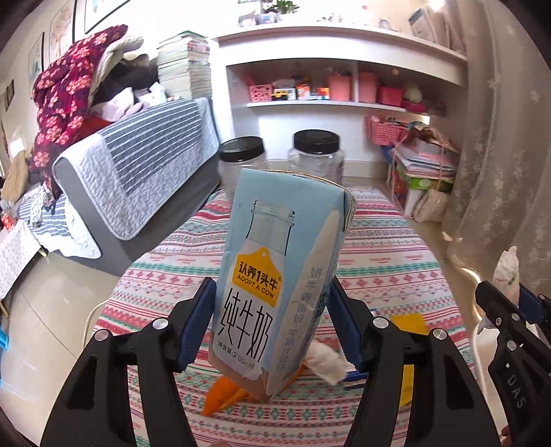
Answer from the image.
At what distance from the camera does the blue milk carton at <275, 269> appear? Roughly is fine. I'd say 8 cm.
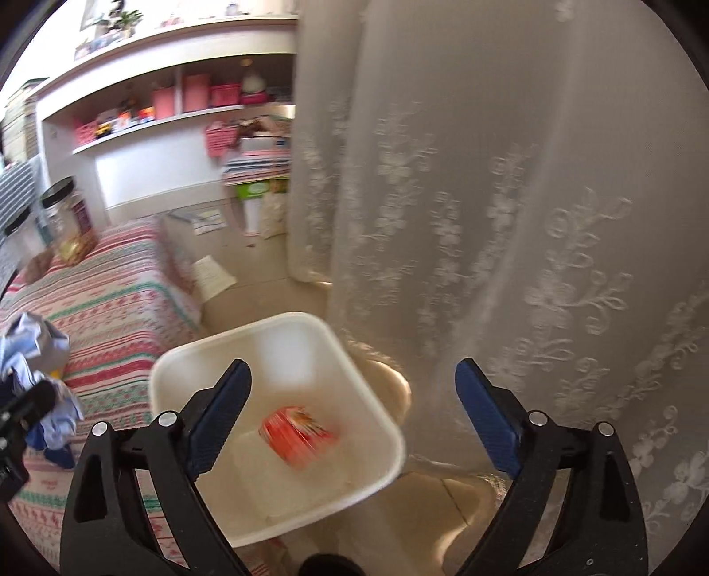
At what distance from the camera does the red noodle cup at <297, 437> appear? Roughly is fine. I'd say 37 cm.
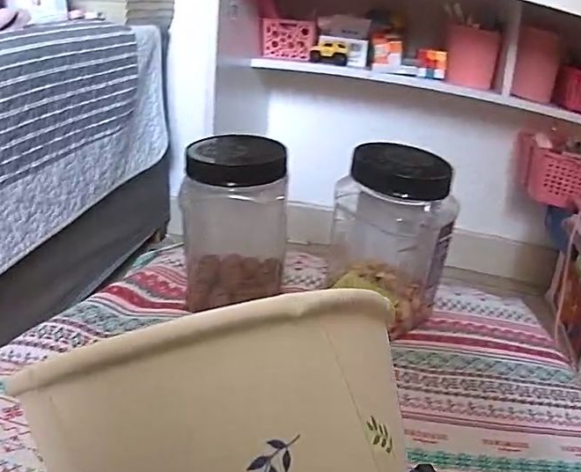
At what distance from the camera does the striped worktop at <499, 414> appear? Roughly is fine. I'd say 41 cm.
